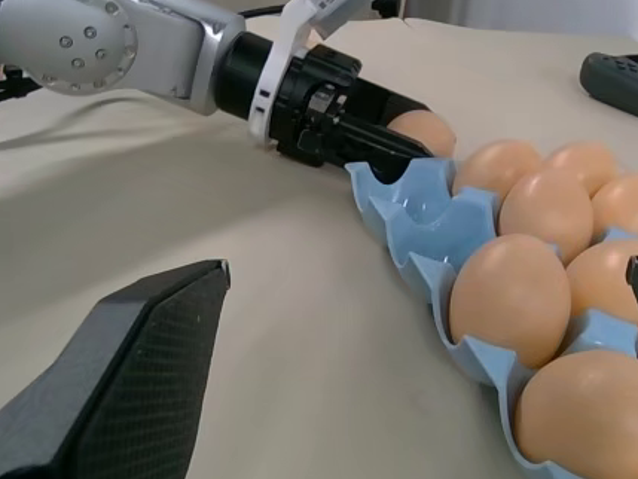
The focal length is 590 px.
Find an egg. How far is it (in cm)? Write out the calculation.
Position in the image: (510, 299)
Edges: (457, 276), (568, 315)
Size in pixels = √((568 - 457)² + (315 - 276)²) = 118 px
Physical size ≈ 4.1 cm
Depth = focal length · physical size / size in pixels = 590 · 4.1 / 118 = 20.5 cm
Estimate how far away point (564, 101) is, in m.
0.556
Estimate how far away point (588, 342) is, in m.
0.196
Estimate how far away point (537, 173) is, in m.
0.269
